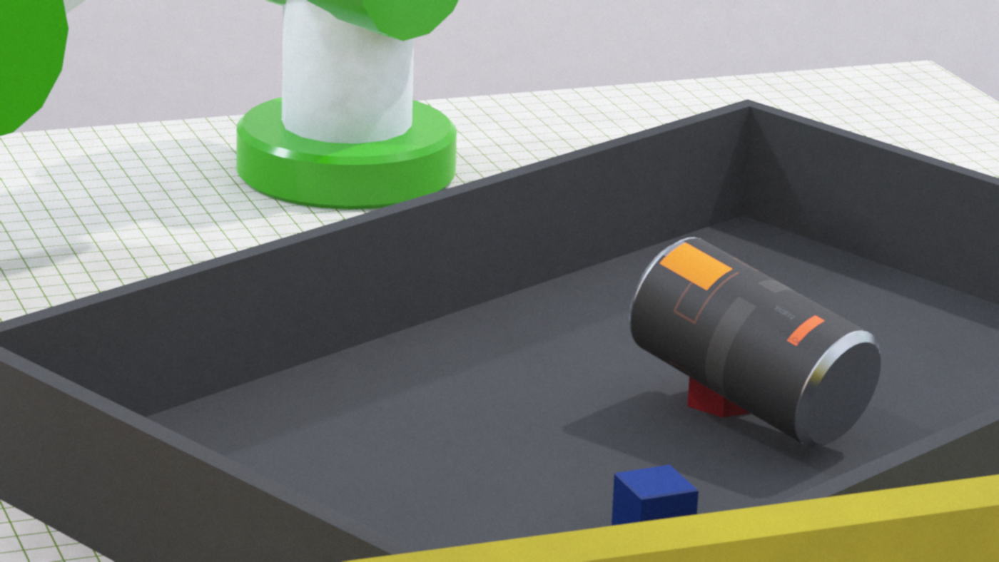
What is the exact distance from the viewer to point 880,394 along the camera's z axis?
1.62 m

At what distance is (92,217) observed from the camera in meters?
1.84

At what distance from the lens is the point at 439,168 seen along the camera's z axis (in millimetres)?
1889

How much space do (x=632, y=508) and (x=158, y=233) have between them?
49.6 cm

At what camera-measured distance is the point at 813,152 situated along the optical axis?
182.0 centimetres

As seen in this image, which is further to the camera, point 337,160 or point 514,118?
point 514,118

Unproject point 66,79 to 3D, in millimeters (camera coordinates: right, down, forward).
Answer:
(-621, -289, 4287)

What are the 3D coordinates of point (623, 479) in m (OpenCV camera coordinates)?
(0.059, 0.095, 1.432)

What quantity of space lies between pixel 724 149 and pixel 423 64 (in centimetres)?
257.0

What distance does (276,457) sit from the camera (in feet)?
4.96

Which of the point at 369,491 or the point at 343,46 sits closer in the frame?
the point at 369,491

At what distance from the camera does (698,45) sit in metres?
4.47

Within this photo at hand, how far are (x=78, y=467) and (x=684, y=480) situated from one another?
28.9 cm

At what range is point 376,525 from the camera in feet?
4.74

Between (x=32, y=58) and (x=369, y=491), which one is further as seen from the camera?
(x=32, y=58)

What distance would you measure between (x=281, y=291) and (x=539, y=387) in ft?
0.48

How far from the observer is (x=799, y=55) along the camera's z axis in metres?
4.51
